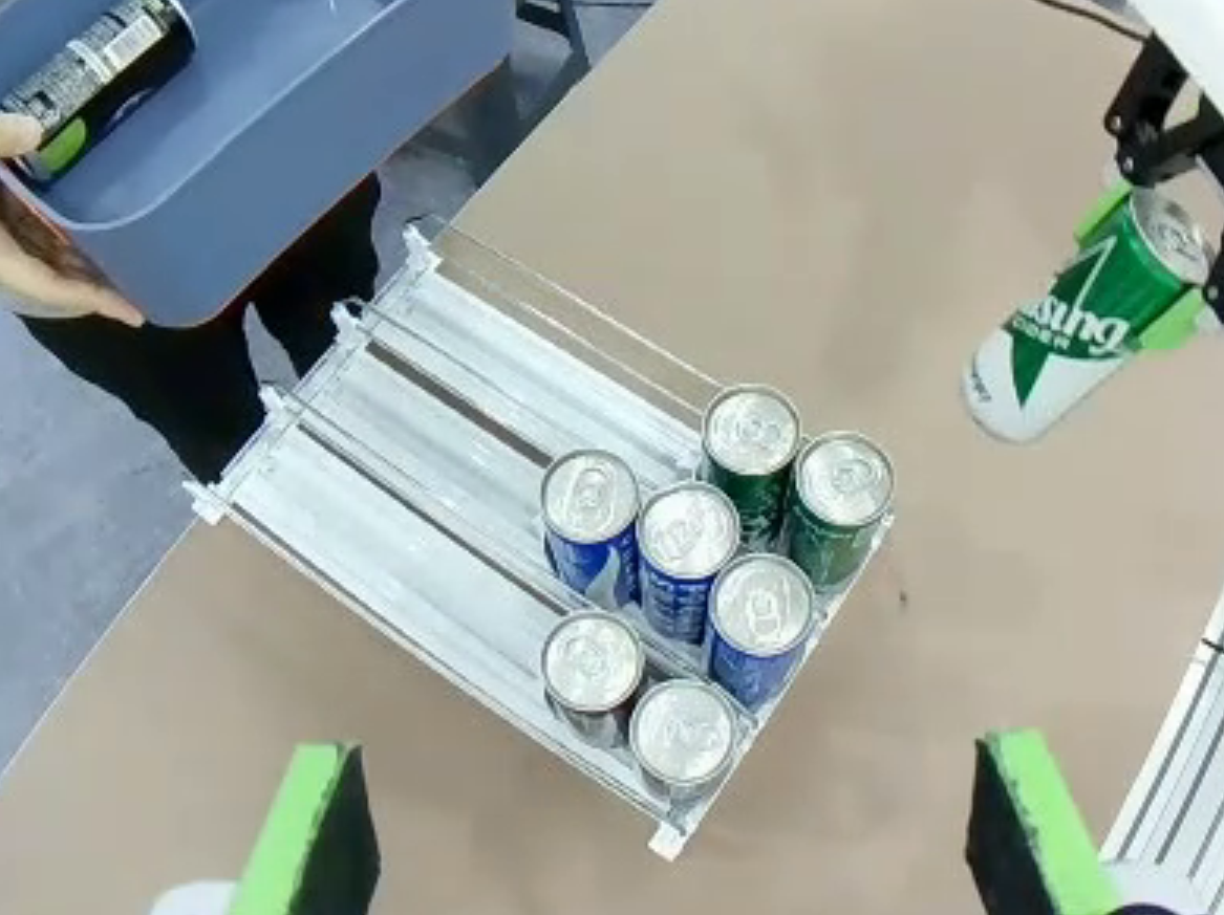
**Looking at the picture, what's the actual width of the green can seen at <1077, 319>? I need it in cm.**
Around 4.6 centimetres across.

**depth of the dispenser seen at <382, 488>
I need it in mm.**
It's roughly 708 millimetres from the lens.

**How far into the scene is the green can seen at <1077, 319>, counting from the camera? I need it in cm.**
The camera is 46.2 centimetres from the green can seen at <1077, 319>.

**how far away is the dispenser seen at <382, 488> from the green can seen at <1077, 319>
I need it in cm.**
I get 44.4 centimetres.

